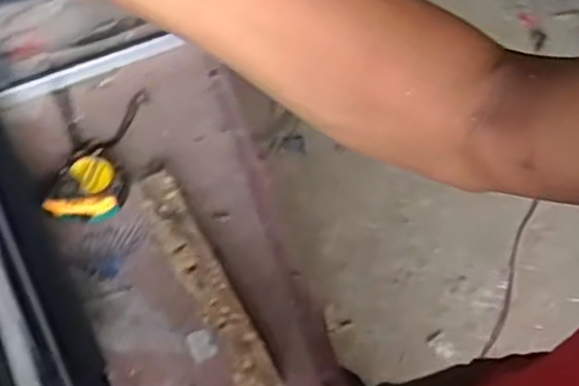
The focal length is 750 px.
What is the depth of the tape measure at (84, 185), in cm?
79.3
